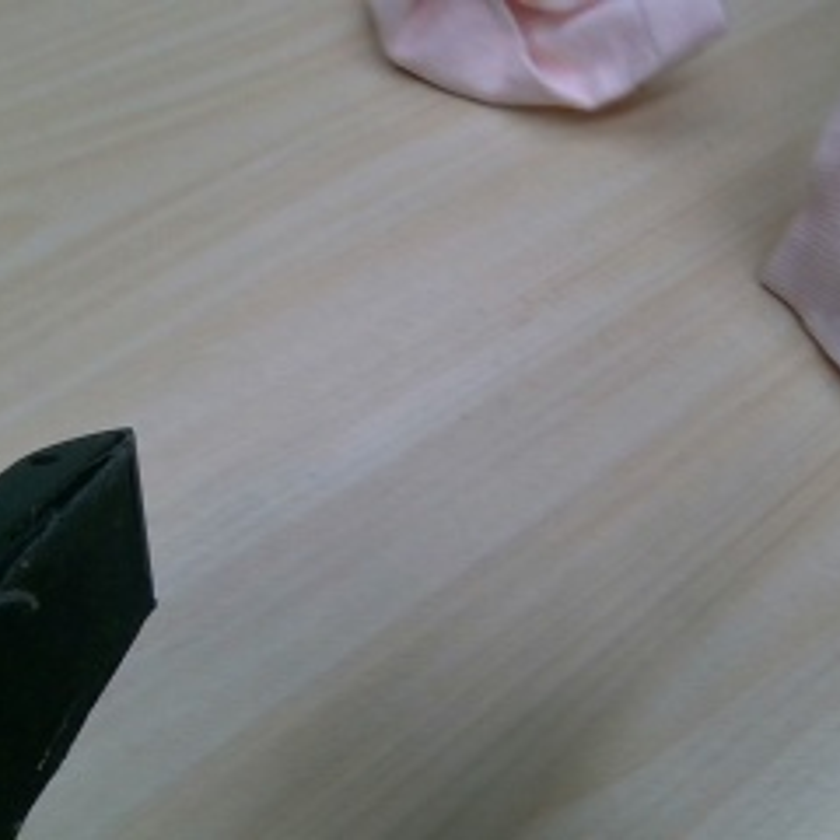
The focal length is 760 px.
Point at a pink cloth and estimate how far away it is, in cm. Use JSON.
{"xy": [568, 54], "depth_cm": 20.6}
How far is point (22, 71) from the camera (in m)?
0.212
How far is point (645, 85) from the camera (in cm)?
22.4
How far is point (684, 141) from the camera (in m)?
0.212
